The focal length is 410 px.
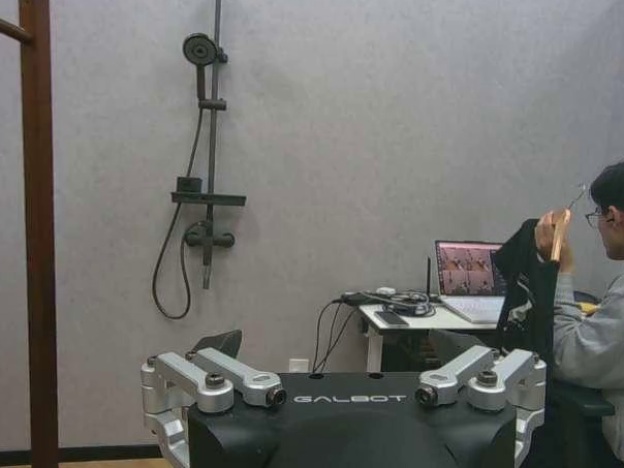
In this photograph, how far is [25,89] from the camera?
0.794m

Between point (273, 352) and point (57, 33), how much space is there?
1491mm

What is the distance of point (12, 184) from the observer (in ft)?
5.031

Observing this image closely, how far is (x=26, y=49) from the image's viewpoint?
2.550ft

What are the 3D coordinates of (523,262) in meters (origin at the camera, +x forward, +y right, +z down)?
(1.010, 0.530, 0.073)

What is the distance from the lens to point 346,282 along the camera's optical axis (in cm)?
176.9

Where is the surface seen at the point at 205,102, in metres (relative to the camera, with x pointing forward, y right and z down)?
(1.550, -0.403, -0.495)

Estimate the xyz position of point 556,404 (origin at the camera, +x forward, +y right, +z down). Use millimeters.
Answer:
(931, 573, 400)

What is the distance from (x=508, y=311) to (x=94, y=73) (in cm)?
163.9

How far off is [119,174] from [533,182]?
179.4 centimetres

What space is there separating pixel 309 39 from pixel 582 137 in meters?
1.333

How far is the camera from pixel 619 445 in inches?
35.03

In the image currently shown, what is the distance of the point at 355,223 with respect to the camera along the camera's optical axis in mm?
1756

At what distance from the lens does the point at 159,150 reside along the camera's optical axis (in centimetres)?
160.8

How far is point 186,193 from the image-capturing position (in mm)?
1508

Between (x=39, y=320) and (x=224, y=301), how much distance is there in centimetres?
89.1

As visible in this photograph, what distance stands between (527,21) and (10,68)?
2.100 m

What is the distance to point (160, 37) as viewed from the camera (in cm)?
157.7
